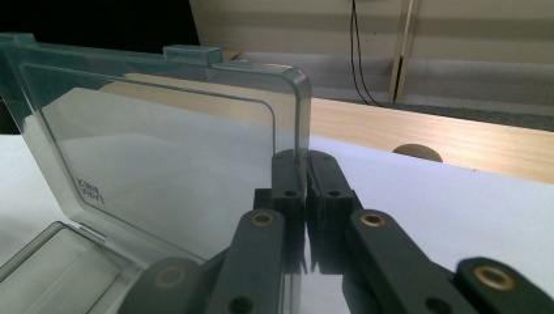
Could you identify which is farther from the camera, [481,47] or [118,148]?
[481,47]

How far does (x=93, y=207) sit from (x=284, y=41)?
1400mm

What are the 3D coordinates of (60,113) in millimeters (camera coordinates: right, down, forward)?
(-139, -28, 182)

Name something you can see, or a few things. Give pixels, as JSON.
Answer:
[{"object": "clear lid", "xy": [157, 151]}]

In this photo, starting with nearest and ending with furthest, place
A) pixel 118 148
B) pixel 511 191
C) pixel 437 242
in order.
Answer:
pixel 118 148 → pixel 437 242 → pixel 511 191

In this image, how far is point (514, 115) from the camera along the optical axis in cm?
134.3

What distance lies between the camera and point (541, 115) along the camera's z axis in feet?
4.32

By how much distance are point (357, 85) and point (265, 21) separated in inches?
22.45

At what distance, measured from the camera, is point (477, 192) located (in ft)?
0.76

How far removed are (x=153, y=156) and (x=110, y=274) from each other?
0.302 feet

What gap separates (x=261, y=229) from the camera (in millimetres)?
63

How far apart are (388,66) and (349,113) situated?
45.45 inches

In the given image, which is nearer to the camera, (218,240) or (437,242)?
(218,240)

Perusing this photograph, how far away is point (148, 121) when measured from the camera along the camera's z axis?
0.15m

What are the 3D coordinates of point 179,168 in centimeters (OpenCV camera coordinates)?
(-5.4, 0.6, 15.7)

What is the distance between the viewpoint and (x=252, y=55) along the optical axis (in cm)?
157.4

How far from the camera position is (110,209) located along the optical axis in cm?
20.6

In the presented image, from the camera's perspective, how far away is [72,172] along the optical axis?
20.4 centimetres
